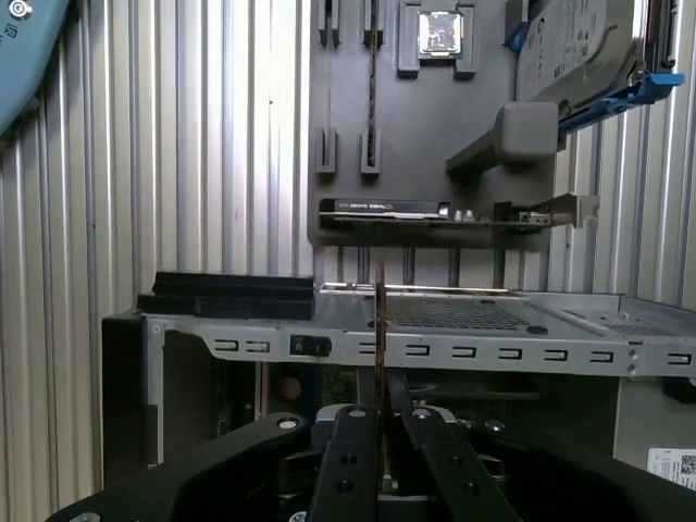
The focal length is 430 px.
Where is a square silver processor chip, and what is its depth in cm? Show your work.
Location: (438, 26)
Edges: (419, 34), (461, 34)
Span in pixels = 461 − 419 = 42 px
Real span ≈ 3.3 cm
Depth = focal length × real span ÷ span in pixels = 430 × 3.3 ÷ 42 = 33.8 cm
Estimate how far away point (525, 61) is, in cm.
32.8
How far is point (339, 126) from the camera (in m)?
0.353
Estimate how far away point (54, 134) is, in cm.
36.1
